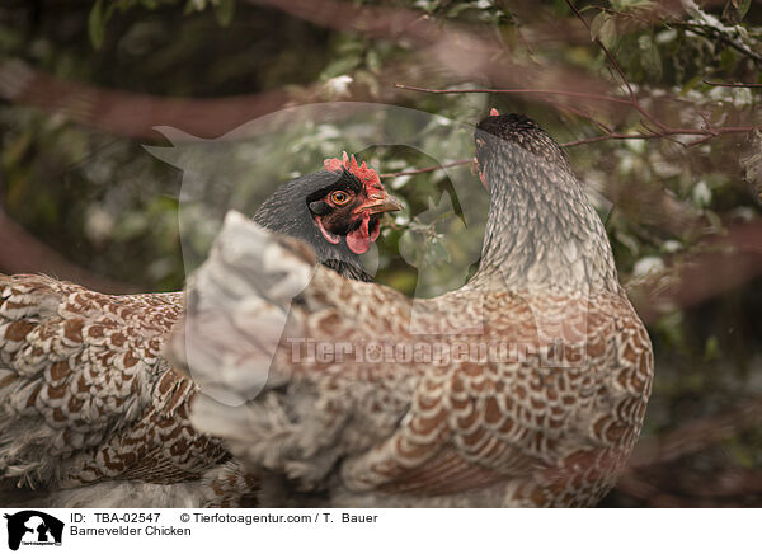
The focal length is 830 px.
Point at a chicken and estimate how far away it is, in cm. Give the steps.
Location: (434, 370)
Edges: (194, 400), (640, 324)
Apparent span = sqrt((640 - 194)**2 + (400 - 324)**2) = 452 px
Actual span ~ 32.0 cm
Depth = focal length * actual span / apparent span = 830 * 32.0 / 452 = 58.8 cm
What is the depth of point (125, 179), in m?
0.68
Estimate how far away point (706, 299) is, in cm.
69.5
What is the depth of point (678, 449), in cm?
67.9
